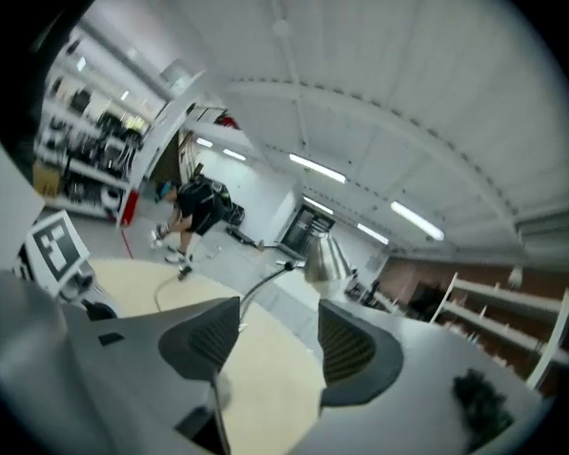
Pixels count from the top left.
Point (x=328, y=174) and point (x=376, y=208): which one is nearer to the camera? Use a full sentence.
Of point (x=328, y=174) and point (x=376, y=208), the shallower in depth is point (x=328, y=174).
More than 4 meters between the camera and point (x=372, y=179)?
no
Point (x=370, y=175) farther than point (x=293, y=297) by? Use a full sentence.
How much farther point (x=370, y=175) is than point (x=293, y=297) from the camera: 1.50 meters.
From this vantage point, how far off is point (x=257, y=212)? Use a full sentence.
As far as I can tell, point (x=257, y=212) is 4.93 meters from the camera.
